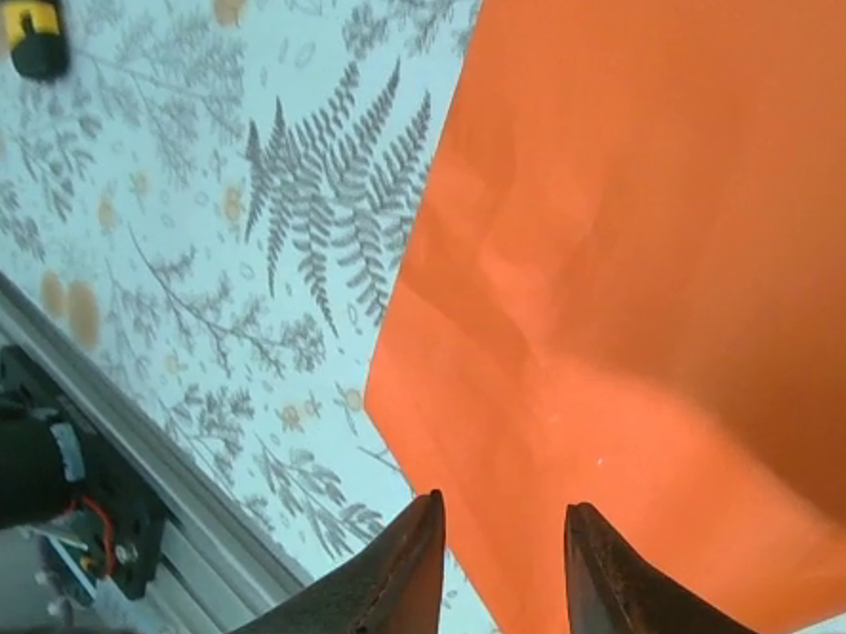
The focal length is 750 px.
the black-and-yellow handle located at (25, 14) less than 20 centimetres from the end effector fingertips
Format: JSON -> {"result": false}
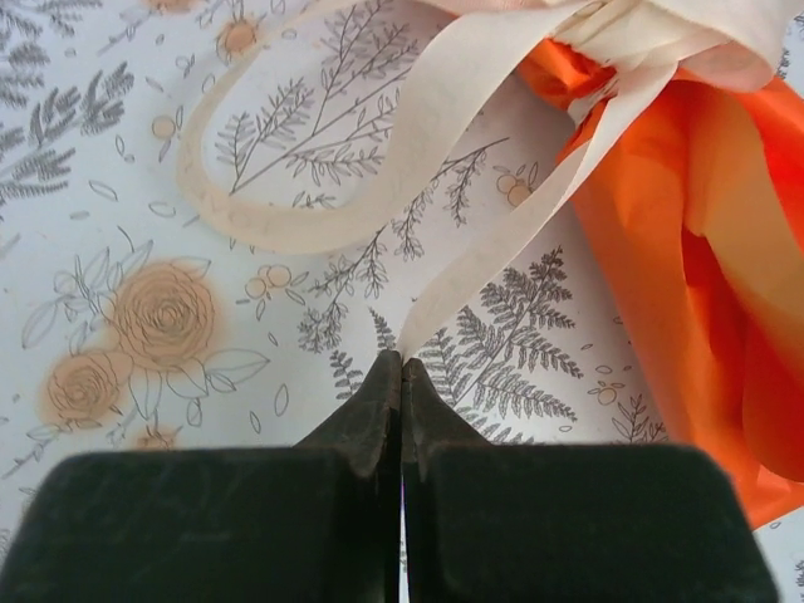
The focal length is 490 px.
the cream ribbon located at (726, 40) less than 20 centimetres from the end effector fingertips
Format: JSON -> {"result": true}
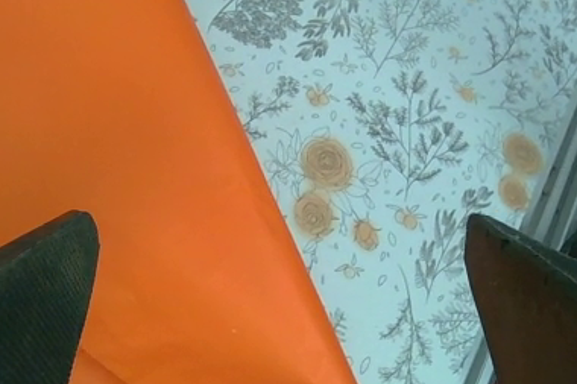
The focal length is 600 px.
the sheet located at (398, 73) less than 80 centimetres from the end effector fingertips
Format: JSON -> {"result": true}
